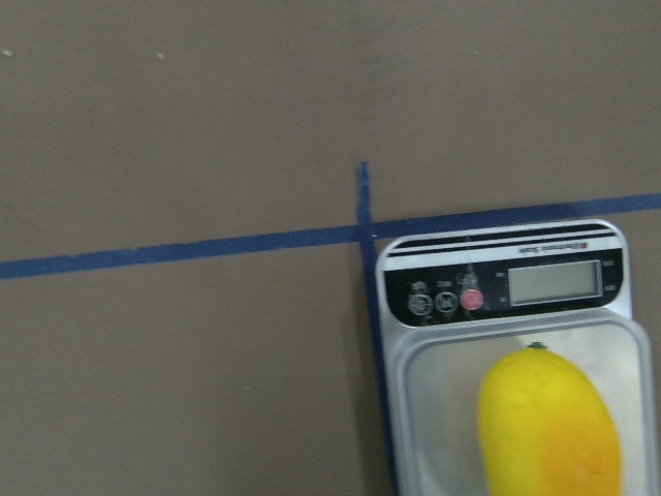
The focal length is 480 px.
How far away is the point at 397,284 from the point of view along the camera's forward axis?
0.269 metres

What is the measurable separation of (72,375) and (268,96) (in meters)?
0.195

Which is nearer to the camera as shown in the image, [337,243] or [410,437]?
[410,437]

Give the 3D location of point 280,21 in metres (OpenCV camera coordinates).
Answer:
(-0.028, -0.129, 0.270)

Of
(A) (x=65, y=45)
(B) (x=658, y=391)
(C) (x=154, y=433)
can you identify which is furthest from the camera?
(B) (x=658, y=391)

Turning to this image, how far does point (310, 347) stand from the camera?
287 millimetres

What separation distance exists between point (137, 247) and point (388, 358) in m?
0.156

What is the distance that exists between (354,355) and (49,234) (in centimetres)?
18.8

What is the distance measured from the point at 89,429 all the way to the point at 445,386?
0.207 meters

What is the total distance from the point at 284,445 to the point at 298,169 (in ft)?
0.544

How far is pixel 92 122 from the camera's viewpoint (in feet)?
0.872

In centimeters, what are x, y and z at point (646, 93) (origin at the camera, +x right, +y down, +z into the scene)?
(19.4, -9.7, 29.4)

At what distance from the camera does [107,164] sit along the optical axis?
0.268 m

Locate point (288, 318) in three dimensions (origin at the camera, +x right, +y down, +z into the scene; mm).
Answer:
(-25, 40, 285)

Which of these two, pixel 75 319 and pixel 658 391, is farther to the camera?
pixel 658 391

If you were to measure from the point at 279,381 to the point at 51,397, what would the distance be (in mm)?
131

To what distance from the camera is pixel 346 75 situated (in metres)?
0.276

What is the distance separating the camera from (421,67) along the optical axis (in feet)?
0.917

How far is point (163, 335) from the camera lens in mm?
279

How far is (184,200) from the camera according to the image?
274 mm

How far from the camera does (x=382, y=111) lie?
0.280 m

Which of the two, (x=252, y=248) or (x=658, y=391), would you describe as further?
(x=658, y=391)

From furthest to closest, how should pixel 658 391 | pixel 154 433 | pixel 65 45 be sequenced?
pixel 658 391 > pixel 154 433 > pixel 65 45
